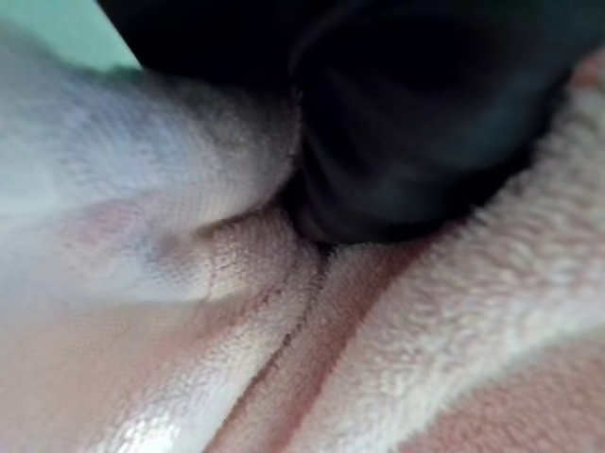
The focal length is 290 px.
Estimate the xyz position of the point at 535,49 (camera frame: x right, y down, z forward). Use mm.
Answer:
(37, -31, 46)

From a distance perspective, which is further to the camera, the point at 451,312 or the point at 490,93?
the point at 451,312

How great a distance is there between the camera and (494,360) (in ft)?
0.236

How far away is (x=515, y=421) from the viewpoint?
7.8cm

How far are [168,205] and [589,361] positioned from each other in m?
0.115

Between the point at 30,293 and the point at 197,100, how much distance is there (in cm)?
7.8

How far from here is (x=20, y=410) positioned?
9.3 cm

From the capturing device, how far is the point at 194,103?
0.073 metres

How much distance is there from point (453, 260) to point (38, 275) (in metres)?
0.116

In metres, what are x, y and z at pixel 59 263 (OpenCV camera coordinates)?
(-0.069, 0.007, 0.080)

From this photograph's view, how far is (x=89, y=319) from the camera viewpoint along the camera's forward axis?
0.089 metres

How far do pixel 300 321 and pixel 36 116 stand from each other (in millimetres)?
78

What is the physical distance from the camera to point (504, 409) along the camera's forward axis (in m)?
0.078

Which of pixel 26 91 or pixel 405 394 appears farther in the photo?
pixel 405 394

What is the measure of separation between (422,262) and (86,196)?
87mm

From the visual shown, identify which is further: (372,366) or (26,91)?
(372,366)

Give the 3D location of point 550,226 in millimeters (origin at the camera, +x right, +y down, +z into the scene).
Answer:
(51, -3, 61)

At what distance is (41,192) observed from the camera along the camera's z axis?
64 millimetres

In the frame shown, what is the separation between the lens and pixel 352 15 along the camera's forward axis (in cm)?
5.6

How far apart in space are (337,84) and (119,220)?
6.3cm

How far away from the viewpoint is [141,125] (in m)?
0.067
